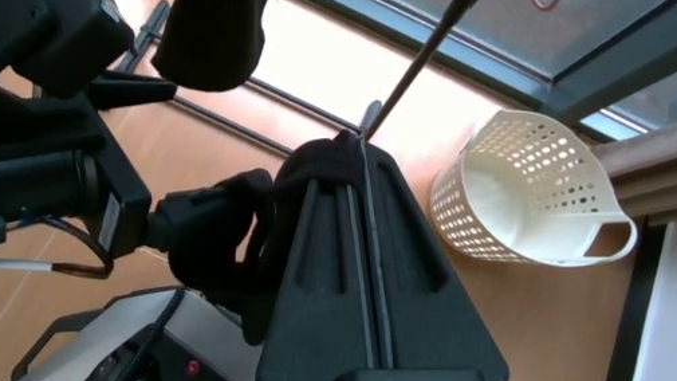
In this image, the depth of the spot at column 620, row 340 is roughly 1.41 meters.
The camera depth at the spot at column 363, row 63 is 1.48 meters.
Relative to the camera, the spot at column 577, row 271 sits at a depth of 1.47 meters.
Measured point to point, the spot at column 589, row 310 and the spot at column 548, row 314 are 0.15 meters apart.
The distance between the lens and the spot at column 548, row 314 is 1.41 meters.
The depth of the spot at column 589, row 310 is 1.44 meters.
